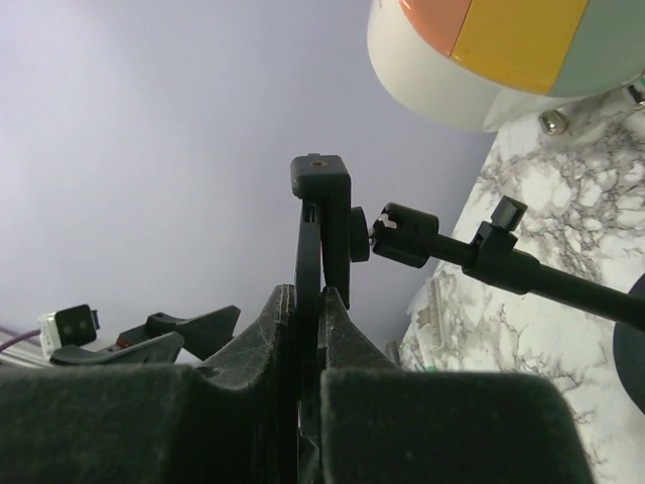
| the spot at 571,427 depth (from camera) | 31 millimetres |
| real distance the spot at 563,461 to the spot at 126,100 | 803 millimetres |
| nearer of the spot at 563,461 and the spot at 126,100 | The spot at 563,461 |
| the spot at 23,165 camera range | 734 millimetres |
| straight-line distance the spot at 280,102 to the spot at 23,165 | 504 millimetres |
| the spot at 89,292 range from camera | 800 millimetres |
| viewer distance to the spot at 280,102 | 678 millimetres |
